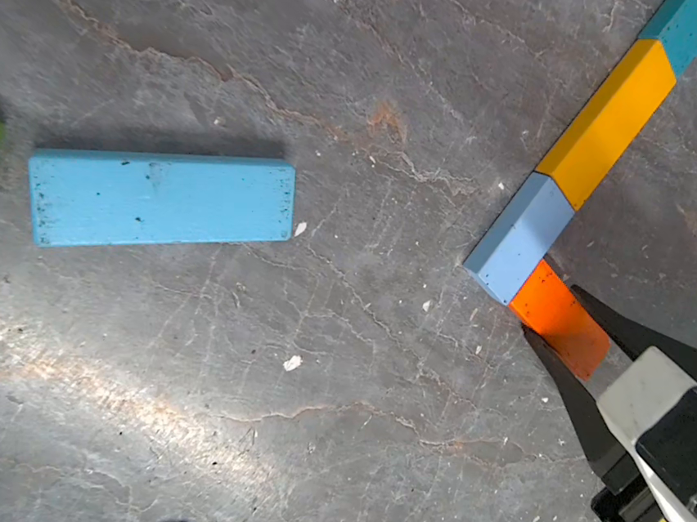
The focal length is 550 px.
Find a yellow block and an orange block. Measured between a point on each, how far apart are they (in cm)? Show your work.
Yellow block: pixel (639, 82), depth ≈ 28.7 cm
Orange block: pixel (546, 304), depth ≈ 30.1 cm
Difference across the image ≈ 11.9 cm
Depth difference = 30.1 - 28.7 = 1.4 cm
Straight-line distance = √(difference across the image² + depth difference²) = √(11.9² + 1.4²) = 12.0 cm
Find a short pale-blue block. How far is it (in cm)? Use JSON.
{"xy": [105, 198], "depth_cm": 18.5}
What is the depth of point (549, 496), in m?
0.37
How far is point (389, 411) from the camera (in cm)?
28.6
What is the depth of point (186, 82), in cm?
20.1
